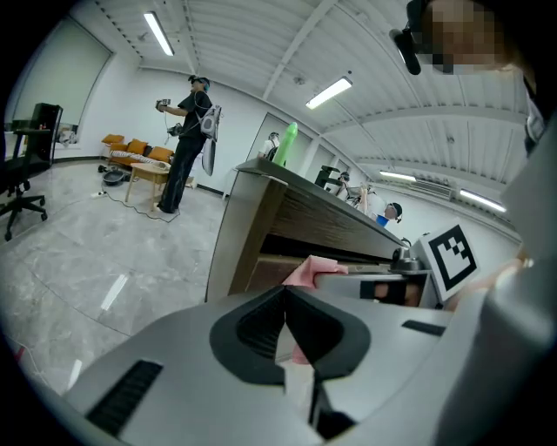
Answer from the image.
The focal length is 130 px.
Q: camera to the surface at [342, 207] longer than camera to the surface at [247, 159]?
A: no
Q: Does the surface at [237, 162] sit beyond the 20 feet mark from the camera?
A: no
Q: I want to know how far the surface at [224, 175] is from the camera. Reply in plain English.
A: The surface at [224, 175] lies at roughly 10.5 feet from the camera.
Q: Give the depth of the surface at [302, 101] relative to the camera. Reply in plain English.
A: The depth of the surface at [302, 101] is 8.1 feet.
Q: Could you check which is nearer to the camera, the surface at [257, 266] or the surface at [381, 243]? Reply in plain English.
A: Of the surface at [381, 243] and the surface at [257, 266], the one nearer the lens is the surface at [257, 266].
